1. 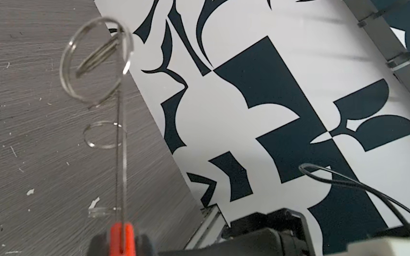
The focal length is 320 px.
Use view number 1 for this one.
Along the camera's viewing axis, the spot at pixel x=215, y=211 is 81.0 cm out.
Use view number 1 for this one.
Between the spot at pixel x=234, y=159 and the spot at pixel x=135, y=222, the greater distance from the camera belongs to the spot at pixel x=234, y=159.
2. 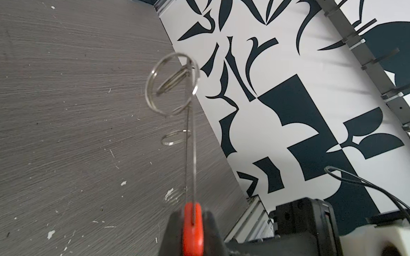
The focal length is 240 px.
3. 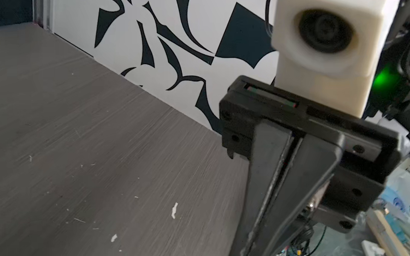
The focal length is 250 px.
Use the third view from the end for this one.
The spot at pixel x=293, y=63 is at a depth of 70.7 cm.
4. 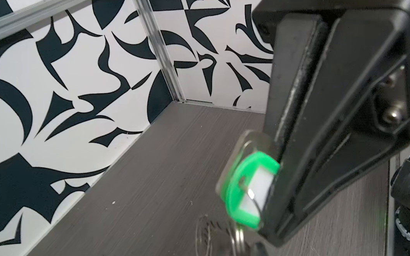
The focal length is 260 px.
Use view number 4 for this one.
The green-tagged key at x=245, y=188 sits 8.2 cm from the camera.
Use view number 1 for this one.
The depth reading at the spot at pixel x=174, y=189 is 71.0 cm.
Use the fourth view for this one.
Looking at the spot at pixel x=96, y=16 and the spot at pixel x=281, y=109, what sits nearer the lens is the spot at pixel x=281, y=109.
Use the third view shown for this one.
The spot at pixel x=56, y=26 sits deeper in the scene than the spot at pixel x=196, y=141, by 18.1 cm.
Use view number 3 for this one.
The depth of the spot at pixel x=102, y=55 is 82.5 cm.
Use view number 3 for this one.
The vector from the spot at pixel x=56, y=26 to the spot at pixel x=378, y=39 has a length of 93.6 cm.
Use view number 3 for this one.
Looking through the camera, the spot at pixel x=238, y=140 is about 17.2 cm away.
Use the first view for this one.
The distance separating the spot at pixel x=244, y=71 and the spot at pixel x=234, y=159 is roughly 18.9 cm.
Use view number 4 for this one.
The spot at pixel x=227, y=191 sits 7.9 cm from the camera.
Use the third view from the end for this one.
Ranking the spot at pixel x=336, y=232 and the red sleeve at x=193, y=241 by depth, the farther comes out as the spot at pixel x=336, y=232.
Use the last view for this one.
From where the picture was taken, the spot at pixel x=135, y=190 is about 71.3 cm away.
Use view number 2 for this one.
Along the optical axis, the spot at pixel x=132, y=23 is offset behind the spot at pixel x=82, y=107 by 23.2 cm.
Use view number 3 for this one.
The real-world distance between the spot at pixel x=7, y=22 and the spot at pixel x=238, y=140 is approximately 81.3 cm.
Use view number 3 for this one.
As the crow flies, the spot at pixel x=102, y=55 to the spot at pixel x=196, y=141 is 39.5 cm.
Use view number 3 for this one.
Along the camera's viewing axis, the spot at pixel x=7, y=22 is 75.3 cm out.
